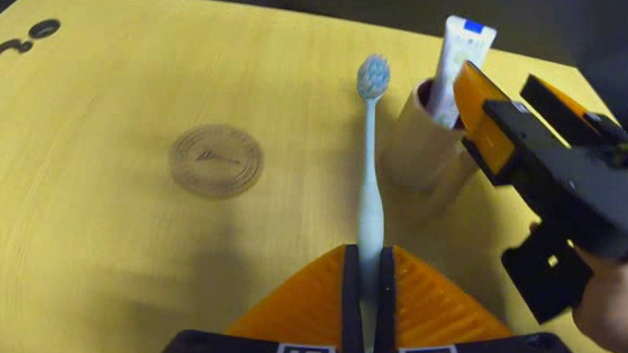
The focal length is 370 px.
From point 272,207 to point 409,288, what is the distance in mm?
208

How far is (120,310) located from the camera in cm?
22.9

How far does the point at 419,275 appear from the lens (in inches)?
4.73

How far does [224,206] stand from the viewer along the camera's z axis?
0.995ft

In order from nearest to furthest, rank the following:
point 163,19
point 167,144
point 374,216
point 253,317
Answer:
point 253,317, point 374,216, point 167,144, point 163,19

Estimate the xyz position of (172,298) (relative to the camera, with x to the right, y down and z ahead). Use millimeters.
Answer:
(-109, 111, 247)

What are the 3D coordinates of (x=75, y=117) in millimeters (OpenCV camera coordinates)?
(-255, -50, 318)

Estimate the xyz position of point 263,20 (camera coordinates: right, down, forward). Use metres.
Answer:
(-0.081, -0.251, 0.474)

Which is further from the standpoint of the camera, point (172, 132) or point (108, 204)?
point (172, 132)

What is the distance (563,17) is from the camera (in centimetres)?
43.5

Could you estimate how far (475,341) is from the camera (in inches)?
3.14

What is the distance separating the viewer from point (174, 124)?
34.3 centimetres

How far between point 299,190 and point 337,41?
0.916 ft

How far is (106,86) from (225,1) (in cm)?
24.5

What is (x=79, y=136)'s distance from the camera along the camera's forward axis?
0.307 m

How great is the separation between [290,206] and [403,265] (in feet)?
0.634

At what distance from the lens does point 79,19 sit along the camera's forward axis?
1.302 ft

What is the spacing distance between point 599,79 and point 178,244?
0.818 meters

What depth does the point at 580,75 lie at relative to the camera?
0.556m

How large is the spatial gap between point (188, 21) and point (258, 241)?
358 millimetres

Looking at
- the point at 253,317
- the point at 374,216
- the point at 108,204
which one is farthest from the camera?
the point at 108,204

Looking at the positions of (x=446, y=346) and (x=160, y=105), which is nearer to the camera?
(x=446, y=346)
